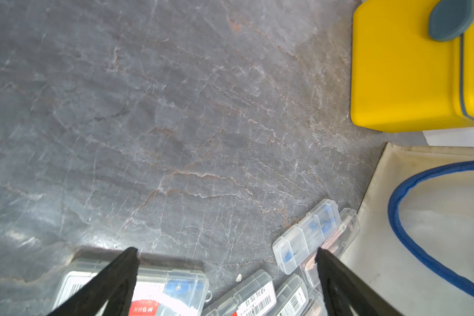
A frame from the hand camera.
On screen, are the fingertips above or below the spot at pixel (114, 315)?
Above
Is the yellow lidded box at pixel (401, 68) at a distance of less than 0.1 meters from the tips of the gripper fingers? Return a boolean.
False
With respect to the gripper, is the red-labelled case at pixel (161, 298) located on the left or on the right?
Left
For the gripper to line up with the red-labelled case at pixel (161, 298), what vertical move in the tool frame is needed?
Down: 0.092 meters
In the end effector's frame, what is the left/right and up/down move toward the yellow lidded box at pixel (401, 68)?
Right: 0.245 meters, up: 0.079 meters
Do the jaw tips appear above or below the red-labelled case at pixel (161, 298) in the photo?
Above
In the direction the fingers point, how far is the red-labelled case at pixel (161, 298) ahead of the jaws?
0.026 meters
